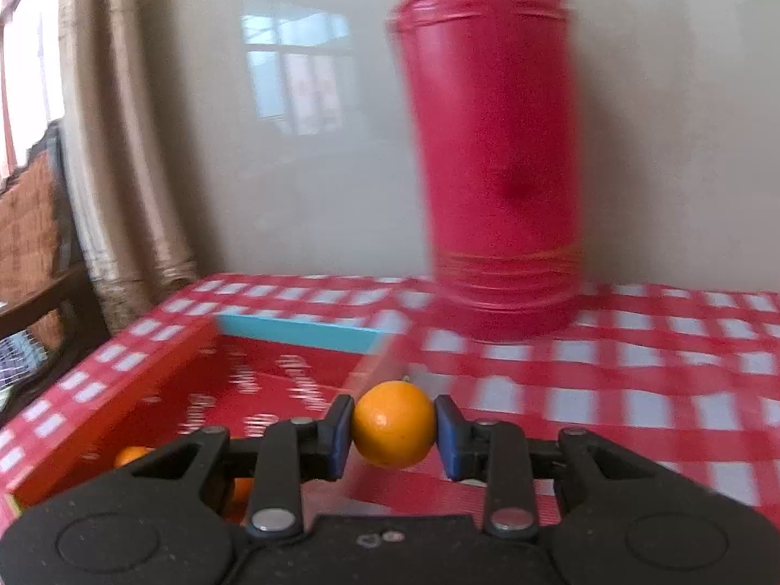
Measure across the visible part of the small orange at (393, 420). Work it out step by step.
Actual size ≈ 2.7 cm
Endpoints: (393, 381), (393, 468)
Size in the image = 468 - 381 = 87 px
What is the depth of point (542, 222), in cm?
28.8
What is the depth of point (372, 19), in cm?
38.4
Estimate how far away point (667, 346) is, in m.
0.283
